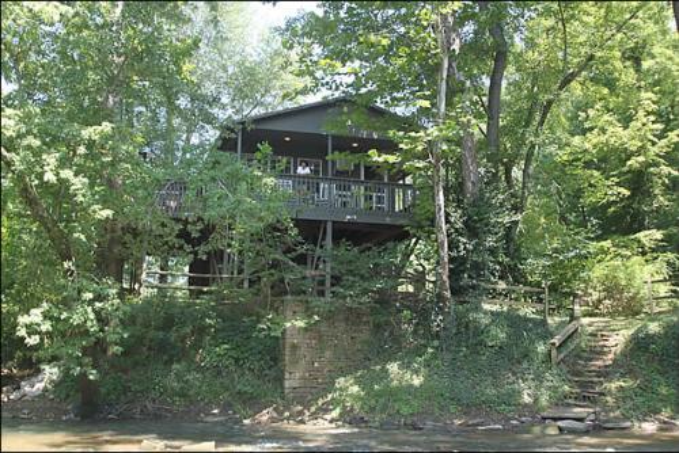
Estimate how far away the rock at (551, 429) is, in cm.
1296.1
